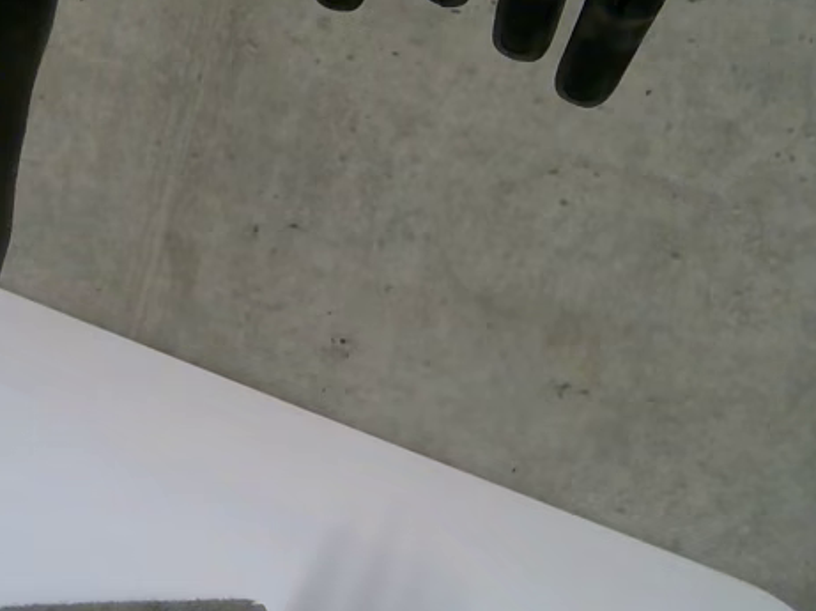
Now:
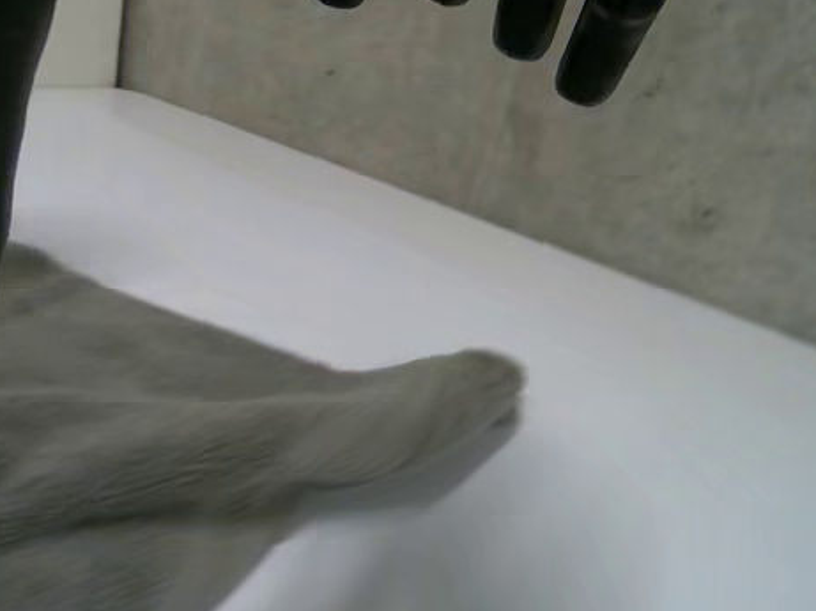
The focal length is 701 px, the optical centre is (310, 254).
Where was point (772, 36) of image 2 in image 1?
[384, 186]
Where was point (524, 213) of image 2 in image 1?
[185, 339]
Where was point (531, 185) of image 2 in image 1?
[190, 311]
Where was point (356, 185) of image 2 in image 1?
[9, 312]
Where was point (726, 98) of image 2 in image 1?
[352, 237]
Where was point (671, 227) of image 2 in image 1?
[315, 353]
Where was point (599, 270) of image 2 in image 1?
[253, 396]
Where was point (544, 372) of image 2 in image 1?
[157, 555]
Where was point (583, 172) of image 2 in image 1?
[236, 300]
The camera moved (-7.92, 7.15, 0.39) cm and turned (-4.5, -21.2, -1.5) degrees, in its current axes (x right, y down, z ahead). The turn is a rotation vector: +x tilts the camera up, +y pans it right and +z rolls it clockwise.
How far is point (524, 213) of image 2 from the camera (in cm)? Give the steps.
In image 1: (185, 339)
Lens distortion: small
Corrected for the turn = (185, 339) rotated by (4.5, 21.2, 1.5) degrees = (446, 283)
Parallax in x = 446 - 524 = -78 px
Pixels from centre = 446 - 310 = 136 px
Depth = (focal length * move right - pixels from centre * move ahead) / parallax = (701 * (-7.92) - 136 * 0.39) / (-78) = (-5551.92 - 53.04) / (-78) = -5604.96 / (-78) = 71.9 cm
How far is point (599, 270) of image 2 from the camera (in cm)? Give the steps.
In image 1: (253, 396)
Lens distortion: small
Corrected for the turn = (253, 396) rotated by (4.5, 21.2, 1.5) degrees = (514, 345)
Parallax in x = 514 - 599 = -85 px
Pixels from centre = 514 - 310 = 204 px
Depth = (focal length * move right - pixels from centre * move ahead) / parallax = (701 * (-7.92) - 204 * 0.39) / (-85) = (-5551.92 - 79.56) / (-85) = -5631.48 / (-85) = 66.3 cm
